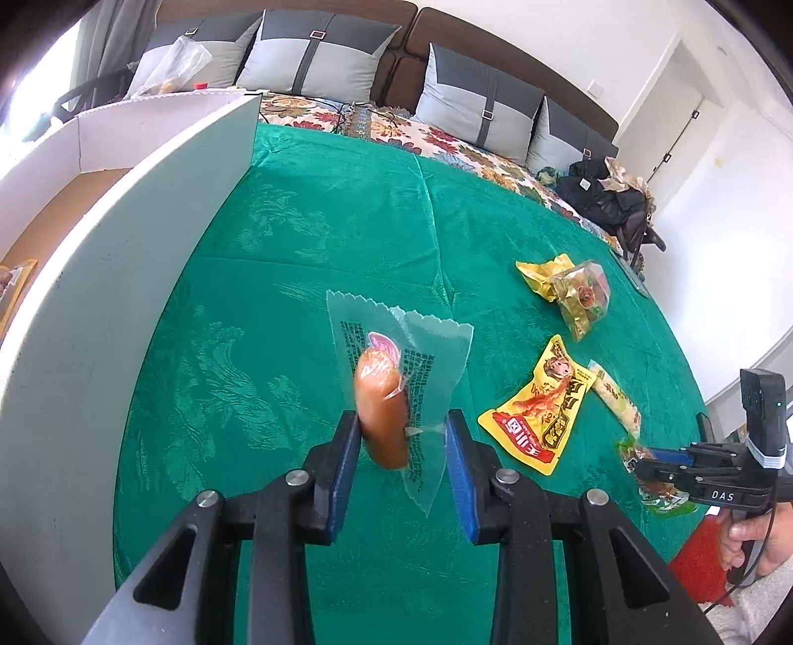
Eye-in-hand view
Q: What width must the gripper clear to close on the plump orange sausage located at x=382, y=417 (centimetres)? Return JSON.
A: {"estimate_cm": 1.8}
Q: Please report the distance between the lens and the plump orange sausage located at x=382, y=417. In centimetres, please. Return JSON.
A: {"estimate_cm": 10.3}
